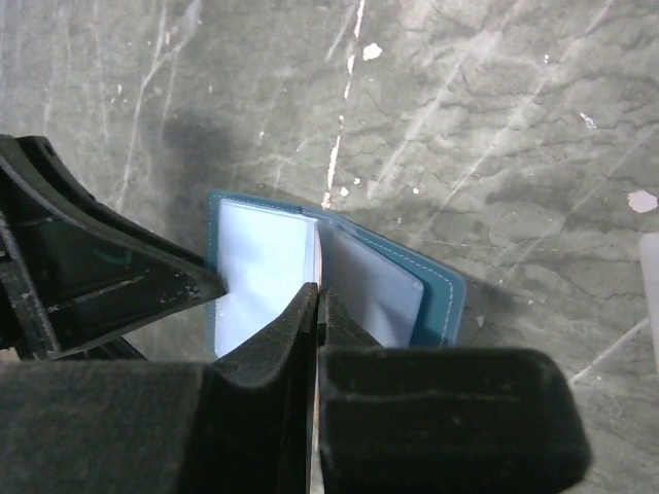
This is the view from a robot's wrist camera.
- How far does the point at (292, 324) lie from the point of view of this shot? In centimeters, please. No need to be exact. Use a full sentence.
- The point at (292, 324) is at a depth of 10 cm.
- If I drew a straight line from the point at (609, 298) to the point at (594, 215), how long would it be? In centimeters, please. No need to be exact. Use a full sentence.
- From the point at (609, 298) to the point at (594, 215) it is 3 cm.
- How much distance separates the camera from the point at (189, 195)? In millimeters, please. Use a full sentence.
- The camera is separated from the point at (189, 195) by 258 mm.
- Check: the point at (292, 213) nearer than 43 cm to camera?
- yes
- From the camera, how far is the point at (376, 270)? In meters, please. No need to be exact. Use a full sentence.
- Looking through the camera, the point at (376, 270) is about 0.18 m away.
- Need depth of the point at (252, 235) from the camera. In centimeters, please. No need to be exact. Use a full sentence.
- The point at (252, 235) sits 21 cm from the camera.
